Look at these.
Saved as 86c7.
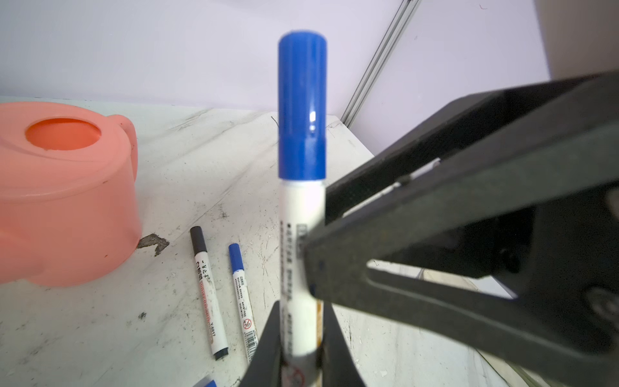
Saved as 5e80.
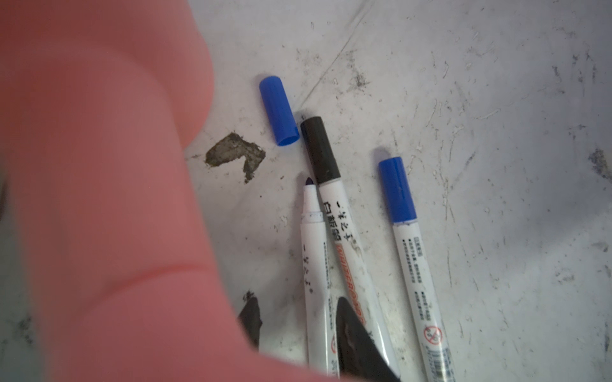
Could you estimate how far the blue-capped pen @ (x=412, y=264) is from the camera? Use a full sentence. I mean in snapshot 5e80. The photo places the blue-capped pen @ (x=412, y=264) at a depth of 11.5 centimetres.
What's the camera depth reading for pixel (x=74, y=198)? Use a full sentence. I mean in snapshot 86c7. The photo places pixel (x=74, y=198) at a depth of 14.5 centimetres.
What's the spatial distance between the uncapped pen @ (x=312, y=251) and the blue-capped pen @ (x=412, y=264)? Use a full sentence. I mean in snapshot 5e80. The real-world distance between the uncapped pen @ (x=312, y=251) and the blue-capped pen @ (x=412, y=264) is approximately 5.4 centimetres.
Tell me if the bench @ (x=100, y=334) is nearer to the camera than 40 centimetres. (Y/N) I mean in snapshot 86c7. Y.
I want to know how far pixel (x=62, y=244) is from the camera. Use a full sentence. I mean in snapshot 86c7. The z-distance from the camera to pixel (x=62, y=244) is 16.2 centimetres.
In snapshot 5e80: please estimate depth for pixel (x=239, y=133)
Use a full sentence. The distance from the camera to pixel (x=239, y=133) is 12.4 centimetres.
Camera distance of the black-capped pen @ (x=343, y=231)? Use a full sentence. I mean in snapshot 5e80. The black-capped pen @ (x=343, y=231) sits 11.2 centimetres from the camera.
